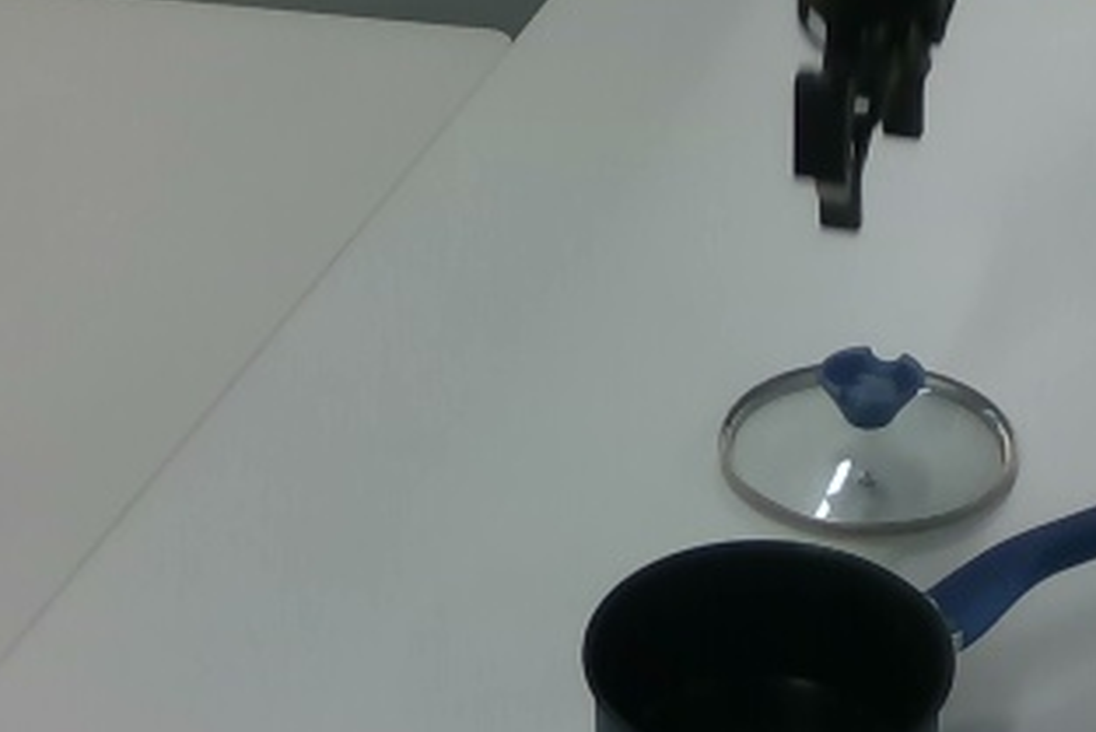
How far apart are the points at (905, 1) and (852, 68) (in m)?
0.041
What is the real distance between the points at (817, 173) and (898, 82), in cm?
11.8
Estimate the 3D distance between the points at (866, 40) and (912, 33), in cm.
4.4
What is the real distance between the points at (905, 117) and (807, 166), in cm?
12.1
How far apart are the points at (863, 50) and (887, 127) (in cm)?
12.7
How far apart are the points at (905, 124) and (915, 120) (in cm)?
0.7
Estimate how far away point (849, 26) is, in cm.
104.5
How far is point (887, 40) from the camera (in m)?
1.077
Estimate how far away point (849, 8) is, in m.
1.039
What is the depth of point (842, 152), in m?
1.054
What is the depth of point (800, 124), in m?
1.056
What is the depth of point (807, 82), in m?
1.043
